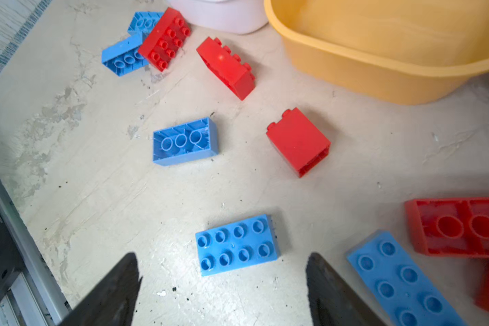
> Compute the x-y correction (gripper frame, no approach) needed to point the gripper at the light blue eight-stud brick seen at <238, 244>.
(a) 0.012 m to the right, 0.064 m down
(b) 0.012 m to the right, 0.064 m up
a
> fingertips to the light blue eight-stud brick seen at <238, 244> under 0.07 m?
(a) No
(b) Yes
a
